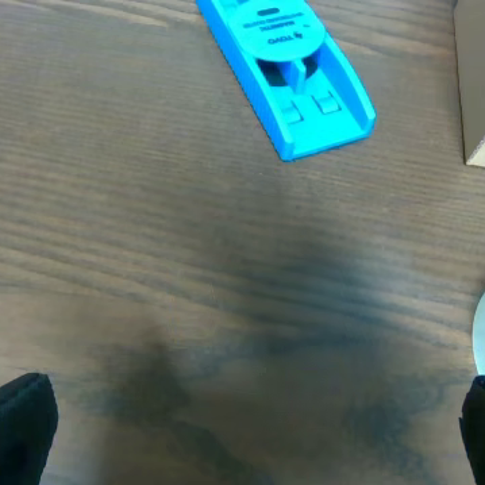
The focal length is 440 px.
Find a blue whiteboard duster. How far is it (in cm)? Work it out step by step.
Pixel: (301, 87)
Opposite edges: (243, 90), (333, 40)
Size in the image = √((333 - 243)² + (90 - 40)²) = 103 px
Real size ≈ 5.4 cm
Distance from the camera = focal length · real size / size in the image = 440 · 5.4 / 103 = 23.1 cm
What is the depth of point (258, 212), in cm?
20.9
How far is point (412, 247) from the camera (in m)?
0.20
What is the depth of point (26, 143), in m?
0.22
